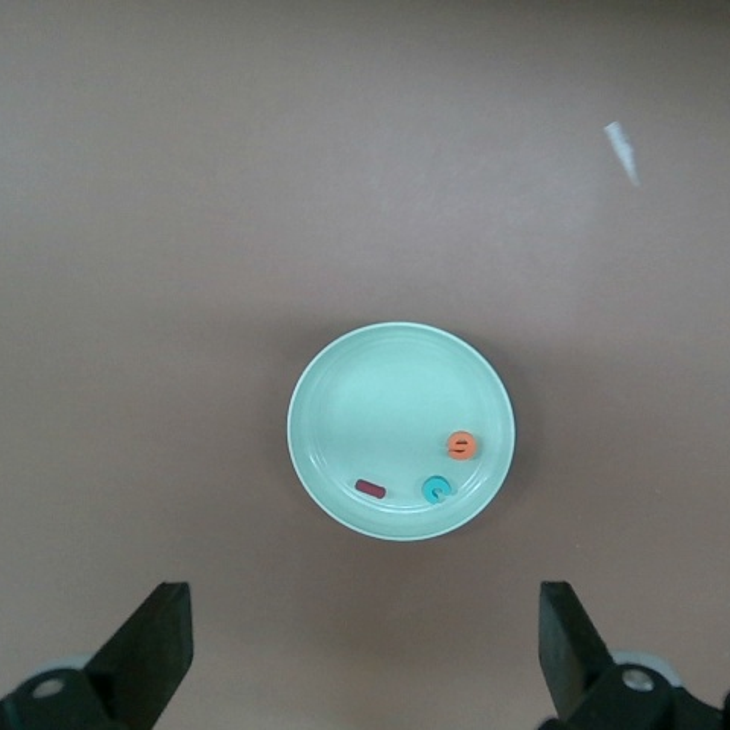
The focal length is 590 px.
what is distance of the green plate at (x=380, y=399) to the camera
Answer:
20.9 in
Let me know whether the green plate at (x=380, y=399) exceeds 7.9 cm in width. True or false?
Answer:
true
